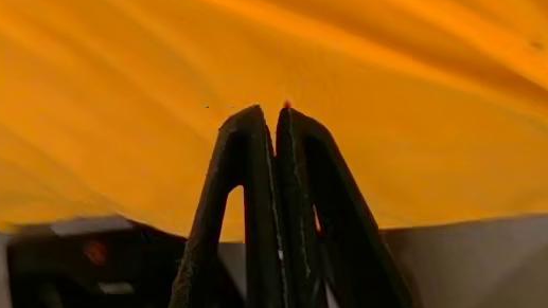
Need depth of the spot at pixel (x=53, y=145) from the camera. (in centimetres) approximately 32.6cm
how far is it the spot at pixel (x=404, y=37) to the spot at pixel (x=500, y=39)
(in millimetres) approximately 32mm
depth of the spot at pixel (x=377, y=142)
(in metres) approximately 0.278m
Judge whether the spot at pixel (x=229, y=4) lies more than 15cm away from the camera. yes
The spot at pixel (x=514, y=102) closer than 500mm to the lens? yes
